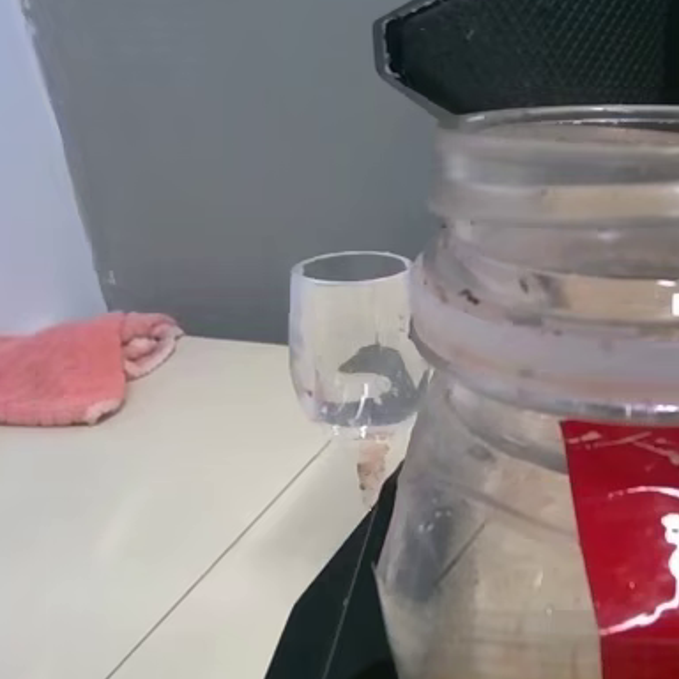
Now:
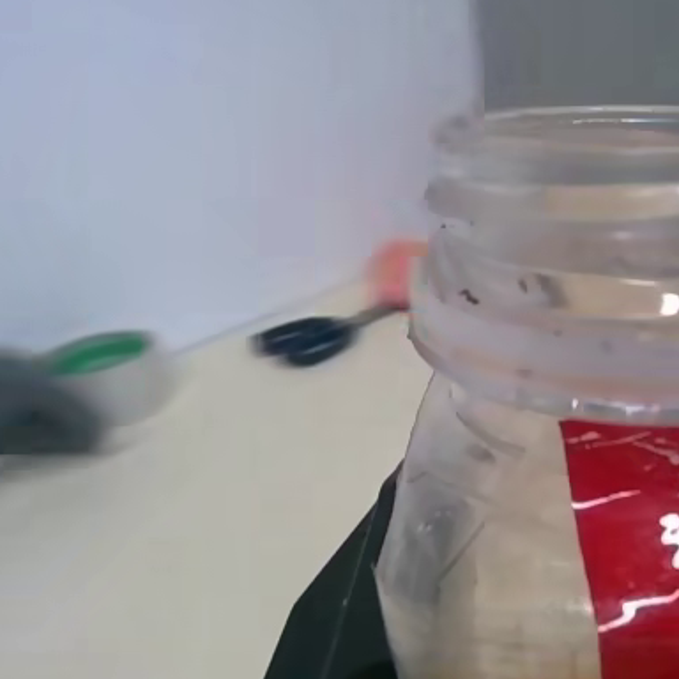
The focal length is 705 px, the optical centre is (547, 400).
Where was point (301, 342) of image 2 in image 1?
out of view
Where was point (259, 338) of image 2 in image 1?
out of view
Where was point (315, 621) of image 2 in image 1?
on the gripper
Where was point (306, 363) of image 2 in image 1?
out of view
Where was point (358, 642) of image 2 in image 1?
on the gripper
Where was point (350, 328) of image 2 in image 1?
out of view
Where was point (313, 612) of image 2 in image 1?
on the gripper
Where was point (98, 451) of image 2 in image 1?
out of view
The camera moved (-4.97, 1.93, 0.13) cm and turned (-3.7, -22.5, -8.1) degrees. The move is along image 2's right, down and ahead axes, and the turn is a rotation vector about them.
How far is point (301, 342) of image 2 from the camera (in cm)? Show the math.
Same point in image 1: out of view, so can't triangulate
Depth ≈ 60.5 cm
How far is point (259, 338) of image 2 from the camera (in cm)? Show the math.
Same point in image 1: out of view, so can't triangulate
Depth ≈ 62.0 cm
